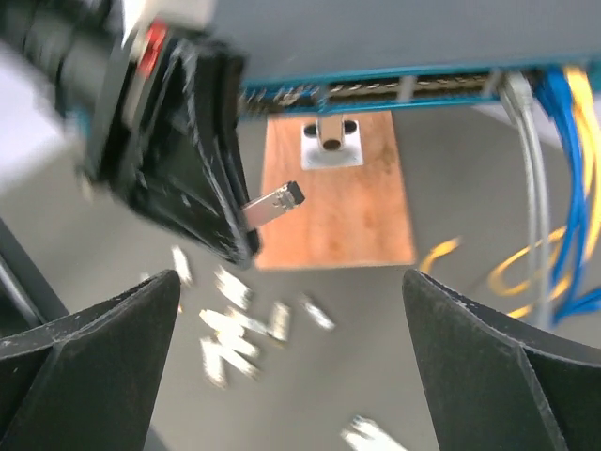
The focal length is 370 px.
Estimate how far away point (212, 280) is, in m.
0.533
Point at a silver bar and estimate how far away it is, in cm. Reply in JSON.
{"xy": [286, 197], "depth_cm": 20.3}
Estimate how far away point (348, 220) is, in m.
0.547
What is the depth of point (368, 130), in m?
0.633
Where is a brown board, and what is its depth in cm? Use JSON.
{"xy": [351, 221], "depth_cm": 54.5}
